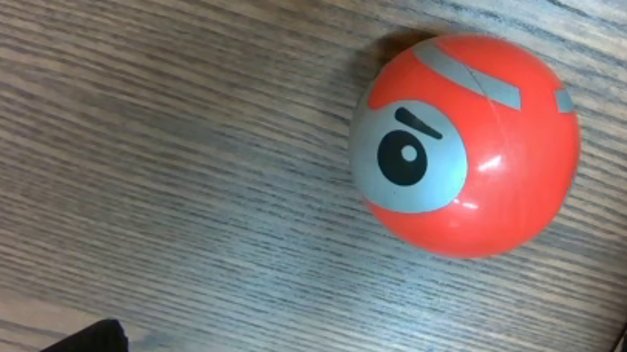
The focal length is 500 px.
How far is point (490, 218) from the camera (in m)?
0.113
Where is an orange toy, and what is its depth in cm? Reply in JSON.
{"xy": [464, 130], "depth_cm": 10.7}
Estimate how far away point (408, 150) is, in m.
0.111
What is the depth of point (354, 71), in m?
0.158
